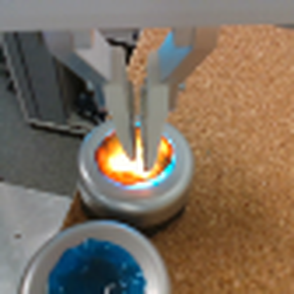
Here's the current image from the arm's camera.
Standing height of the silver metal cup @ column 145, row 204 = 4.0 centimeters
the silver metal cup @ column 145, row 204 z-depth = 19.3 centimeters
